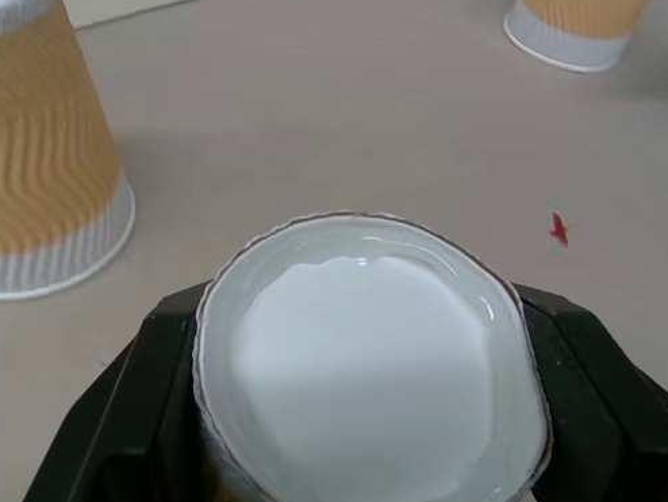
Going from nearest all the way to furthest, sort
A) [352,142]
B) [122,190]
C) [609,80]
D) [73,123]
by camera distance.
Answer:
[73,123] < [122,190] < [352,142] < [609,80]

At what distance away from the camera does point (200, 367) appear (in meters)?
0.068

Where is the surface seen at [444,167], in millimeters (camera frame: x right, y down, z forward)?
(47, -36, 235)

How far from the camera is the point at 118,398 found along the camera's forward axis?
0.062 meters

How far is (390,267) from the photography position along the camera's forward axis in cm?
8.3

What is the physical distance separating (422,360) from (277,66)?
0.222 meters

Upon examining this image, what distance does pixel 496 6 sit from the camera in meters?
0.347

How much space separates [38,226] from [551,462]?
0.481ft

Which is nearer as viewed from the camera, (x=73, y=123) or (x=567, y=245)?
(x=73, y=123)

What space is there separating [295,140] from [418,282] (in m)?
0.160

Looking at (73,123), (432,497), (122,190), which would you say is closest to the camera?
(432,497)

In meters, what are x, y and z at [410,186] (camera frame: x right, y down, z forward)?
(0.031, -0.027, 0.223)

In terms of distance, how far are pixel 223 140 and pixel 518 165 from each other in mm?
130

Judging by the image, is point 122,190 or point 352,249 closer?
point 352,249

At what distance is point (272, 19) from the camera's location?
0.293 metres

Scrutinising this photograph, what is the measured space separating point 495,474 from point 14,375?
13.8 centimetres

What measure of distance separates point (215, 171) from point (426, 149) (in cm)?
9.4

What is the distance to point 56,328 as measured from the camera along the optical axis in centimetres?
15.8

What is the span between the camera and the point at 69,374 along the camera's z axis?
5.89 inches

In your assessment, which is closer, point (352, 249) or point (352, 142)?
point (352, 249)

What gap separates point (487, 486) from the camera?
2.54 inches

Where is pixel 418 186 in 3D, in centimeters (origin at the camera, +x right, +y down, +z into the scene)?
(3.5, -2.7, 22.4)

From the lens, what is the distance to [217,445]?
63mm
